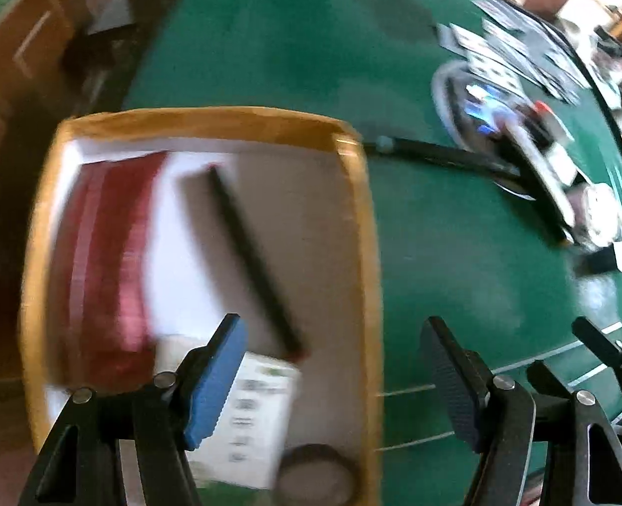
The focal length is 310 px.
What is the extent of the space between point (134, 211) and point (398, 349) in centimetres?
21.1

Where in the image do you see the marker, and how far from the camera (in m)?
(252, 260), 0.201 m

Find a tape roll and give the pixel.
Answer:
(316, 482)

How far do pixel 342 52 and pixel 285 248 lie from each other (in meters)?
0.231

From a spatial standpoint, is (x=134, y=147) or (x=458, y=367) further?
(x=134, y=147)

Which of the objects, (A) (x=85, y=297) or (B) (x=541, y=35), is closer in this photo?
(A) (x=85, y=297)

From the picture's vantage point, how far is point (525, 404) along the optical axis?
0.059 meters

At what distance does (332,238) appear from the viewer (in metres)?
0.213

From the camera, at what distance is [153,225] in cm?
19.0

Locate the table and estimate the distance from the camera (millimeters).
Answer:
(297, 30), 283 millimeters

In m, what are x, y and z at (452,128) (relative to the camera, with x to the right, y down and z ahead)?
(0.144, -0.127, 0.274)

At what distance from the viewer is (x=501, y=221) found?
0.841 ft

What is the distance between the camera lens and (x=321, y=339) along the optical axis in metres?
0.197

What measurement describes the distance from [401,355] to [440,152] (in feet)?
0.585

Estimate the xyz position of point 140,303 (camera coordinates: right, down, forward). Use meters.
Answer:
(-0.109, 0.032, 0.174)

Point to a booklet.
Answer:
(242, 424)

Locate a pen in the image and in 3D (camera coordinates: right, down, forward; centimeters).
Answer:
[441,153], at (11.7, -9.0, 25.1)

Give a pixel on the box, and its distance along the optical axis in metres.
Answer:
(361,240), 0.186 metres

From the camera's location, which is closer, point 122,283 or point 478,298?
point 122,283

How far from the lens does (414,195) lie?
0.248m

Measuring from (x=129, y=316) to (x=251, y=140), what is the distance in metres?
0.146

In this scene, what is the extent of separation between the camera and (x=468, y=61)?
1.017ft

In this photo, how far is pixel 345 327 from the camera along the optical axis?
7.91 inches
